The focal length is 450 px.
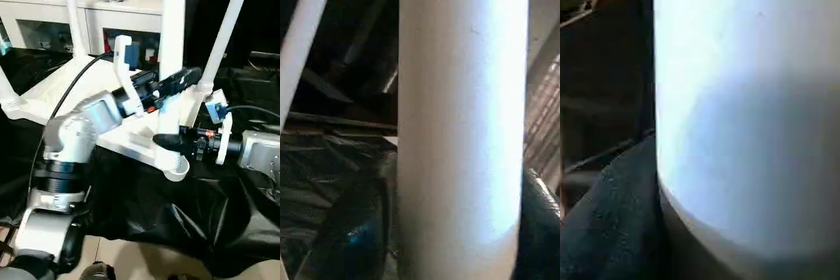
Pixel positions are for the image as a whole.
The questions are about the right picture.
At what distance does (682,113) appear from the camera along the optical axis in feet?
0.23

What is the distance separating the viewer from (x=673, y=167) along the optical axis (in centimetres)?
7.5

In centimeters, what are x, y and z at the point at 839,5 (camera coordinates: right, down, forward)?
(1.9, -1.8, 5.9)

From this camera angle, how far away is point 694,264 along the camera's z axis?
80 mm

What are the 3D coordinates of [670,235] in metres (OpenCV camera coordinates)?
(-0.005, 0.017, 0.081)

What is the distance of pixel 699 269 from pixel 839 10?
4.9 centimetres

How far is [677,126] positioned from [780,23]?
0.077 feet

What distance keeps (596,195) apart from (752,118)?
3.1 cm

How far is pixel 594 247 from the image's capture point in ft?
0.23

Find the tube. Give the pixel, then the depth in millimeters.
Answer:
(786, 18), 59 millimeters

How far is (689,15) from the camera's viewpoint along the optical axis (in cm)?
6.4

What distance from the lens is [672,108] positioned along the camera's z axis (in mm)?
72

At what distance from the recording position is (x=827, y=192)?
0.07m

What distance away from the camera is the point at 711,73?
0.07 meters

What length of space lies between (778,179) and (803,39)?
2.2 centimetres
